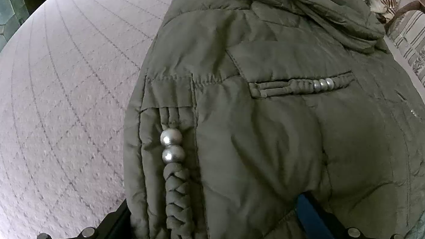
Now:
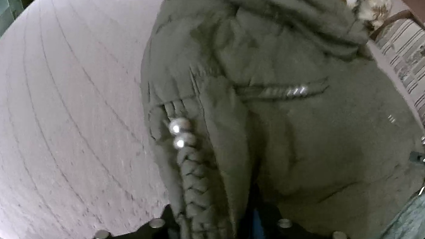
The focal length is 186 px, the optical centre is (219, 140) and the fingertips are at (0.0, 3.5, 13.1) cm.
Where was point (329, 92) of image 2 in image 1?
[355, 85]
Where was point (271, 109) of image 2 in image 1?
[295, 105]
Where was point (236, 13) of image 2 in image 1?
[251, 6]
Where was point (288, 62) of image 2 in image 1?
[310, 55]
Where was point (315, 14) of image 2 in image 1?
[333, 6]
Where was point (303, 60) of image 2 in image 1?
[324, 52]
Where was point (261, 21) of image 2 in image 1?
[278, 13]
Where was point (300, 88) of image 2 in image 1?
[327, 80]
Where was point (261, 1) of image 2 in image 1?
out of view
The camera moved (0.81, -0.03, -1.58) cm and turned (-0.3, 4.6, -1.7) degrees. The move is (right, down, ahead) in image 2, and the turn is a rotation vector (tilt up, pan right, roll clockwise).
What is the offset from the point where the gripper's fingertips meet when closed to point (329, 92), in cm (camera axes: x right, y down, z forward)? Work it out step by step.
Same point in image 1: (355, 85)
Lens distortion: too large to triangulate
Estimated depth ~ 17.5 cm
Right of the camera ~ 12.1 cm
Down from the camera ~ -5.3 cm
Offset = (right, down, depth) - fingertips = (12.1, -5.3, 17.5) - (0.0, 3.5, 13.1) = (12.1, -8.8, 4.4) cm
If I closed now, would that point be between the fingertips? no
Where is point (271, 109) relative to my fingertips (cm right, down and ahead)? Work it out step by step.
Same point in image 1: (295, 105)
Lens distortion: too large to triangulate
Estimated depth ~ 14.5 cm
Right of the camera = (x - centre x) * depth / focal length = (271 - 219) * 14.5 / 186 = 4.1 cm
Down from the camera = (y - centre y) * depth / focal length = (109 - 140) * 14.5 / 186 = -2.4 cm
Offset = (right, down, depth) - fingertips = (4.1, -2.4, 14.5) - (0.0, 3.5, 13.1) = (4.1, -5.9, 1.4) cm
If I closed now, would that point be between the fingertips? no
